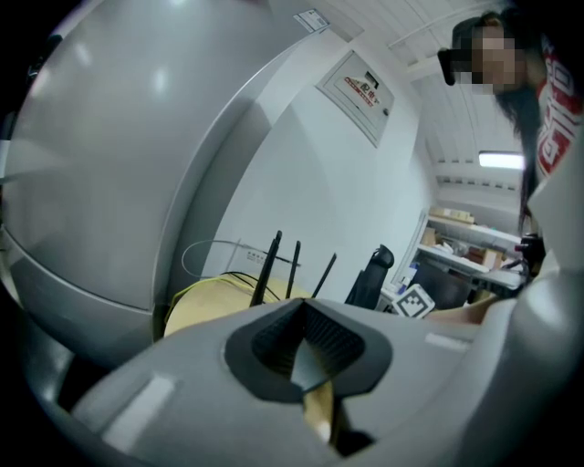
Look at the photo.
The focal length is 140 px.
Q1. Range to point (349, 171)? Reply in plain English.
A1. Roughly 597 mm.

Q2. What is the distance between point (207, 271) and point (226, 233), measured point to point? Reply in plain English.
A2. Estimated: 175 mm.

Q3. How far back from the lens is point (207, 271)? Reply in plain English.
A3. Point (207, 271) sits about 482 mm away.

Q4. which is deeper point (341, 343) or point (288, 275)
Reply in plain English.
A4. The farther one is point (288, 275).

